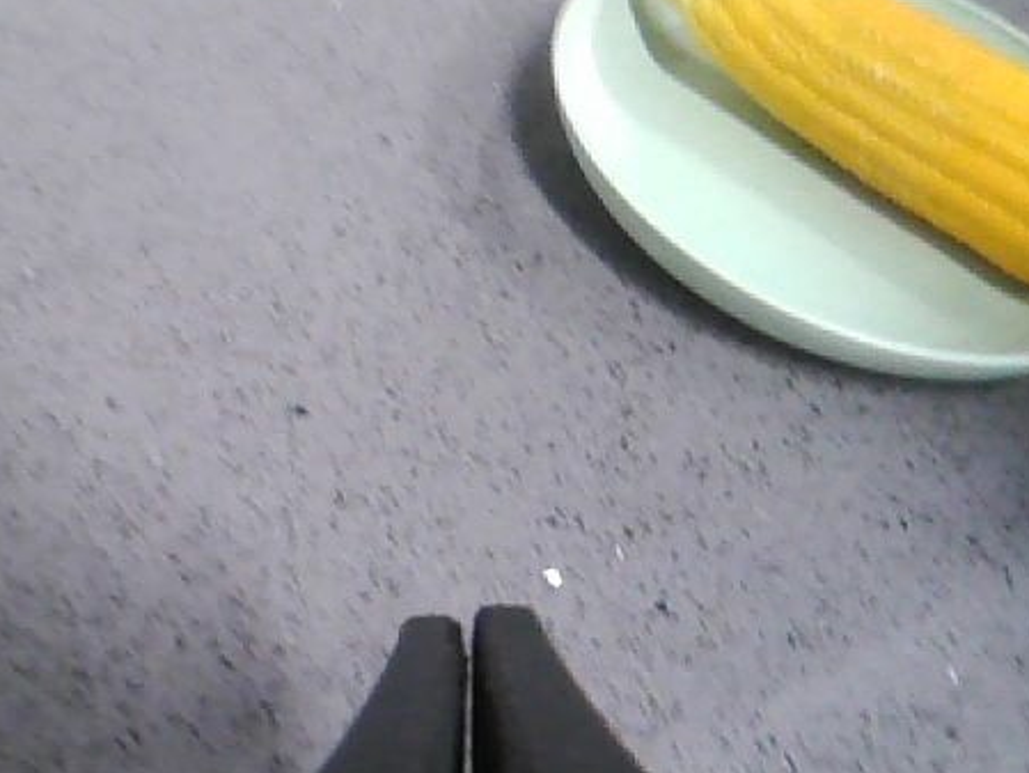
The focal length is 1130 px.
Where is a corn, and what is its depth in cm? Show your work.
Location: (1009, 164)
Edge pixels: (851, 171), (937, 19)
Apparent size = sqrt((937 - 851)^2 + (171 - 19)^2) = 175 px
Real size: about 5.2 cm
Depth = focal length * real size / apparent size = 1130 * 5.2 / 175 = 33.6 cm
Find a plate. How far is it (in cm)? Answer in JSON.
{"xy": [750, 216], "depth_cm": 34.6}
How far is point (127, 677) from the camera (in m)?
0.227
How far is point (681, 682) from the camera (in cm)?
25.0
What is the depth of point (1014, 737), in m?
0.258
